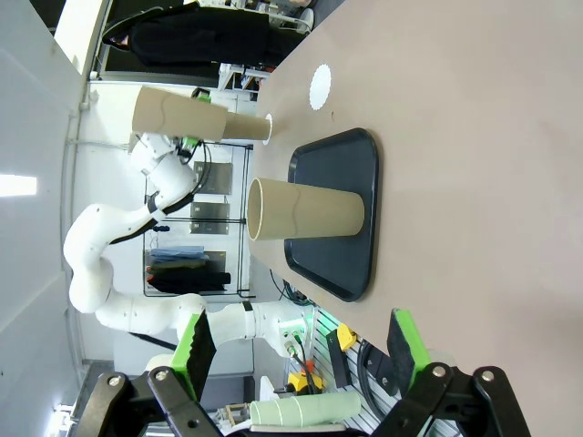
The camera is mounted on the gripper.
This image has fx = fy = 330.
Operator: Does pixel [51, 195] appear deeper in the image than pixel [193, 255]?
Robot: no
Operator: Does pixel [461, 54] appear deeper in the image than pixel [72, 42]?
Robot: no
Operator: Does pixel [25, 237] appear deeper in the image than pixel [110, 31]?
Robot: yes
